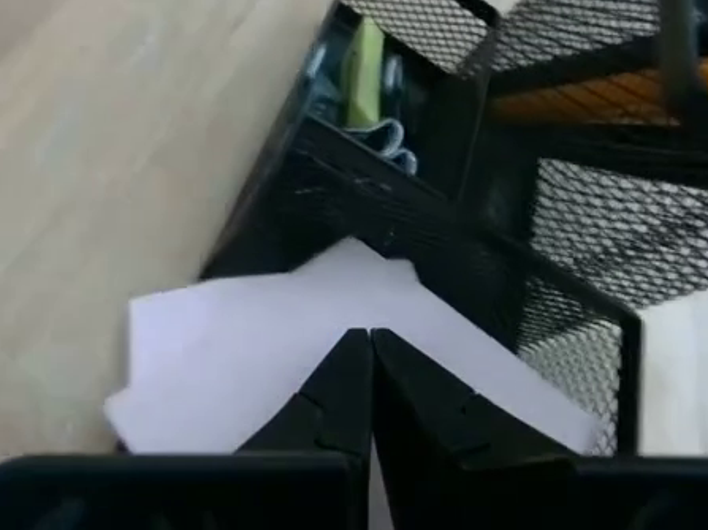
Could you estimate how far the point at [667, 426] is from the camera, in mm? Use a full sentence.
The distance between the lens and the point at [667, 426] is 194 millimeters.
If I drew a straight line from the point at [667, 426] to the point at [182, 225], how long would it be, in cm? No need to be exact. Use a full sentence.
The distance separating the point at [667, 426] and the point at [182, 225] is roughly 18 centimeters.
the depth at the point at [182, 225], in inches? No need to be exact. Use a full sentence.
Seen from the camera, the point at [182, 225] lies at a depth of 5 inches.
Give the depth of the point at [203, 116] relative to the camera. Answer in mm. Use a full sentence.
The point at [203, 116] has a depth from the camera of 141 millimeters.
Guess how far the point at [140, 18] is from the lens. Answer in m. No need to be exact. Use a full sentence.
Looking through the camera, the point at [140, 18] is about 0.14 meters away.
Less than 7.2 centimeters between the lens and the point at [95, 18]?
No.
